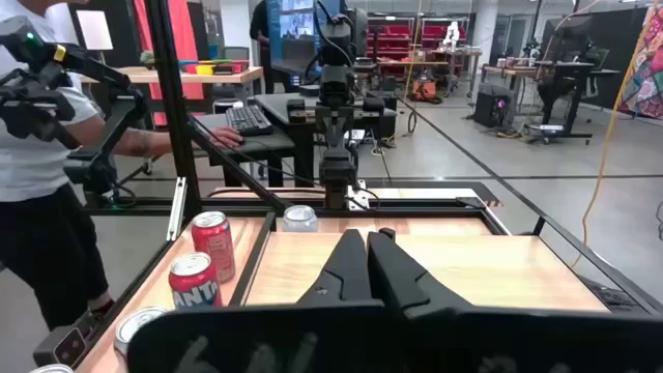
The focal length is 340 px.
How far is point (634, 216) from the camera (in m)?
2.56
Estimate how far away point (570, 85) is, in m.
4.31
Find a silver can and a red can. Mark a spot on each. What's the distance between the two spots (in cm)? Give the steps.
Silver can: pixel (300, 219), depth ~ 59.4 cm
Red can: pixel (192, 278), depth ~ 44.9 cm
Difference in the image plane ~ 14.8 cm
Depth difference = 59.4 - 44.9 = 14.5 cm
Total distance = sqrt(difference in the image plane**2 + depth difference**2) = sqrt(14.8**2 + 14.5**2) = 20.7 cm
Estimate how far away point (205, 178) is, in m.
2.74
